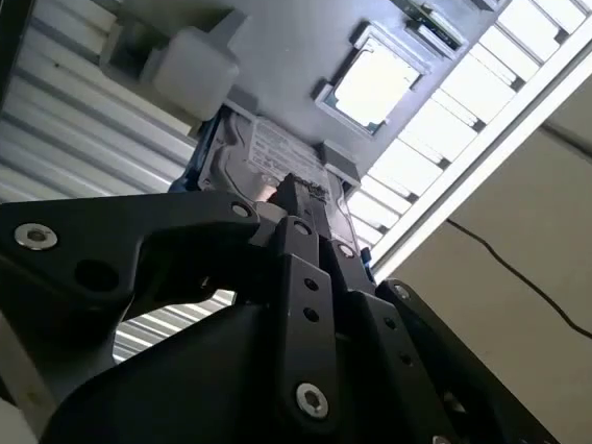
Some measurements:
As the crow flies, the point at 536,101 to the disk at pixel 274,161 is 9 in.
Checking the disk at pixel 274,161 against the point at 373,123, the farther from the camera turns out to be the point at 373,123.
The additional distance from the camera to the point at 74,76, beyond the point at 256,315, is 8 in.
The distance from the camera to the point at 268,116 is 12 in.
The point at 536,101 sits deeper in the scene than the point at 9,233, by 10 in.
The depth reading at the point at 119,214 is 3 in.
